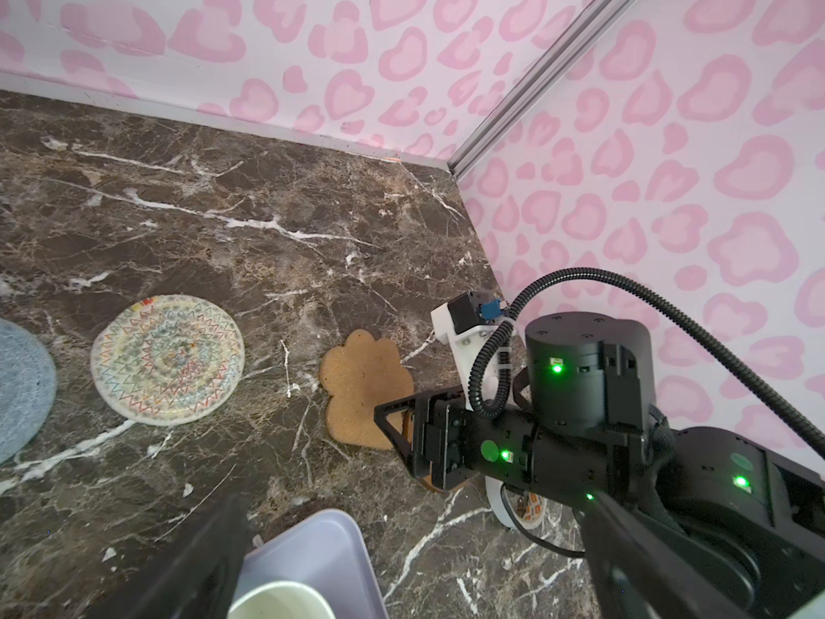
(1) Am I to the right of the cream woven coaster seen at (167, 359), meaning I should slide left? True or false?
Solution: True.
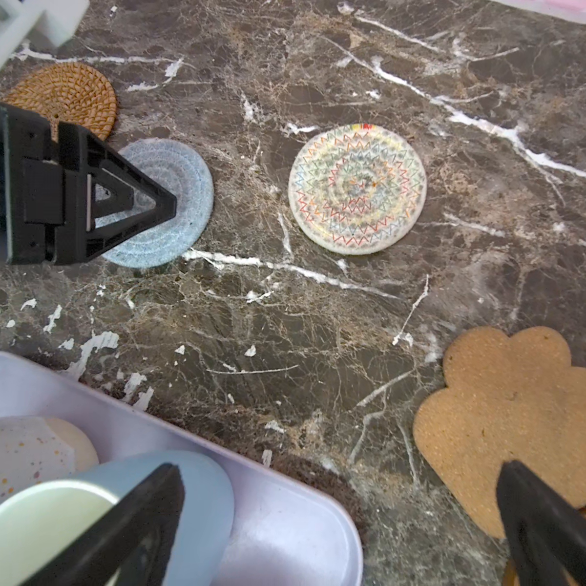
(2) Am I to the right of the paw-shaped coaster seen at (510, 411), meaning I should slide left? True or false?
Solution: False.
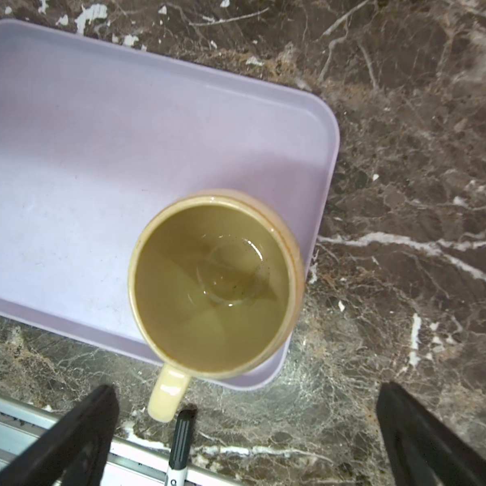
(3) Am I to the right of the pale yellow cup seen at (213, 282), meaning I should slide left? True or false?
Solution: True.
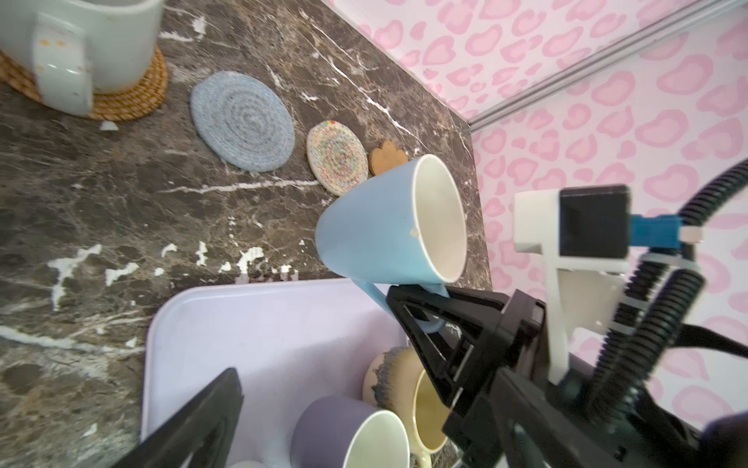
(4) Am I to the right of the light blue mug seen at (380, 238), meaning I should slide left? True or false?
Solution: False.
